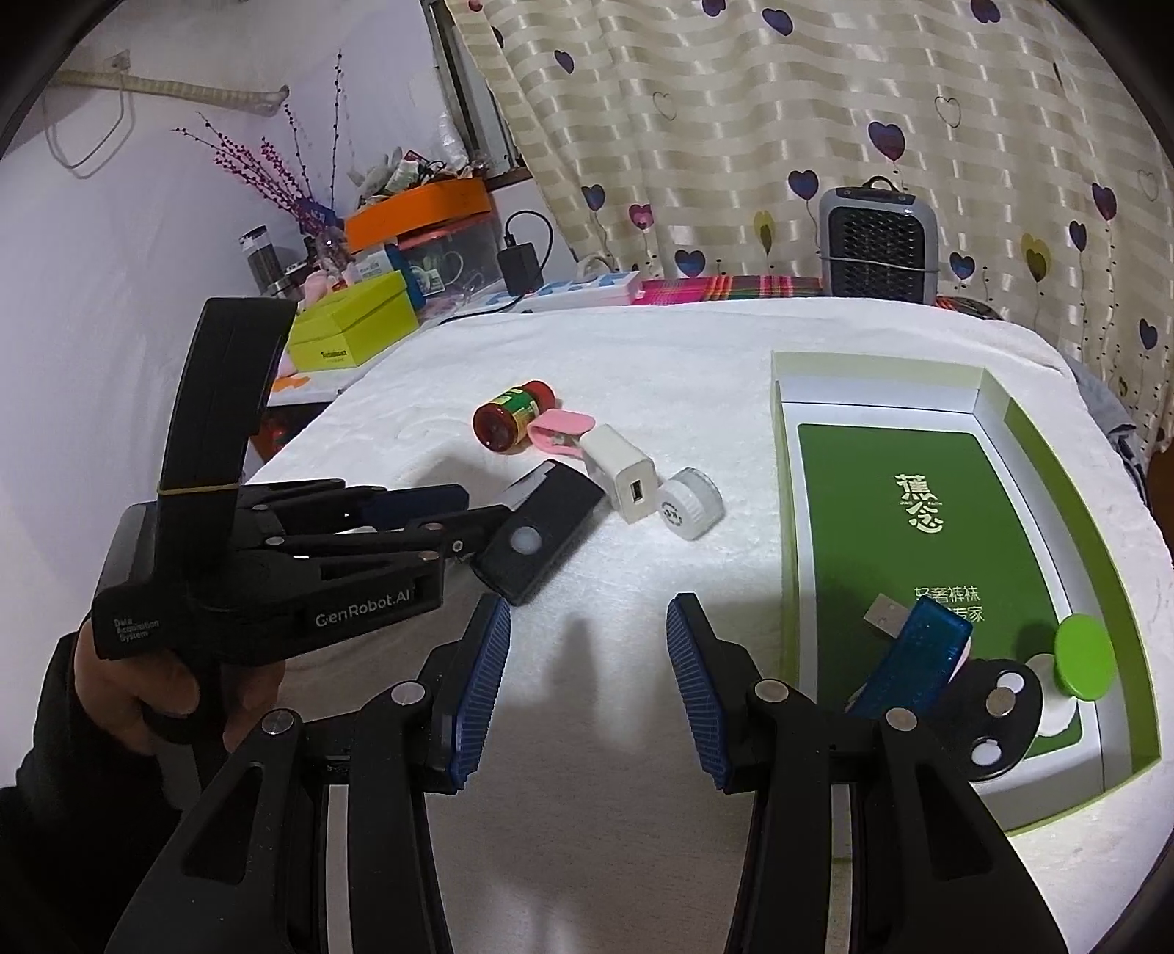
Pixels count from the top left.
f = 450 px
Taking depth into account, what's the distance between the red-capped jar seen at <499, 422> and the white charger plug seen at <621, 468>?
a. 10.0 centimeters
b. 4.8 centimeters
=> a
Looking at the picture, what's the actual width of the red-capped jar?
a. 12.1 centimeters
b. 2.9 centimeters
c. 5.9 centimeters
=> b
